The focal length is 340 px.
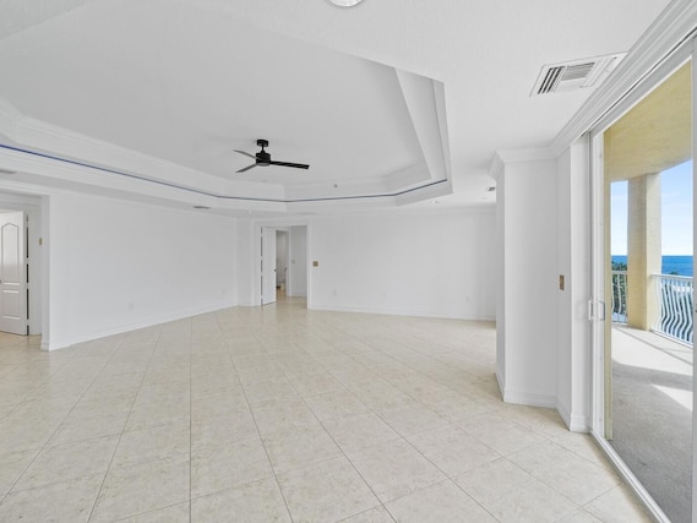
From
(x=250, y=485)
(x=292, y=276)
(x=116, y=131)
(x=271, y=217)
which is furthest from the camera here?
(x=292, y=276)

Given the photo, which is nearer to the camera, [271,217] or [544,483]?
[544,483]

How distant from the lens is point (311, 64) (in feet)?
8.53

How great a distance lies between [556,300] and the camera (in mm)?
3097

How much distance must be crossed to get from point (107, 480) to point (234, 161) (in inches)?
172

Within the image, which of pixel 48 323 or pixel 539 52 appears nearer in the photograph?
pixel 539 52

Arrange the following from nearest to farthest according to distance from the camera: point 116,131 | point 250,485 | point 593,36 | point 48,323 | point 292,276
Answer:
point 593,36, point 250,485, point 116,131, point 48,323, point 292,276

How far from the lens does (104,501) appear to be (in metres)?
1.85

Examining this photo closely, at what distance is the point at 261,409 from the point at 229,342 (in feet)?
8.46

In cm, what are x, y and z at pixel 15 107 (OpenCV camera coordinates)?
(-329, -152, 320)

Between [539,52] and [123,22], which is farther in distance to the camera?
[123,22]

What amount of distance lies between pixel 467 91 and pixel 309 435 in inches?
104

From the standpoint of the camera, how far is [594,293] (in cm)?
261

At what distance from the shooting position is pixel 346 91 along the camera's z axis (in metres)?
3.06

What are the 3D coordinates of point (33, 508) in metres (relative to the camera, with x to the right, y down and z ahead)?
(-1.73, 1.36, 1.79)

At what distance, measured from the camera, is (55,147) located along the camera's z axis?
12.6 feet

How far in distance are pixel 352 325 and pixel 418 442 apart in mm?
4210

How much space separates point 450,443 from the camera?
251 centimetres

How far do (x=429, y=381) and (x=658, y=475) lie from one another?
1893 mm

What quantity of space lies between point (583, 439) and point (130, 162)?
6058 millimetres

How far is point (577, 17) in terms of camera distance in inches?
56.0

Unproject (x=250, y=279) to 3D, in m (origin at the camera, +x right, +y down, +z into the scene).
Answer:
(-2.58, 0.48, 8.71)

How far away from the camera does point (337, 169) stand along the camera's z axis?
5856mm
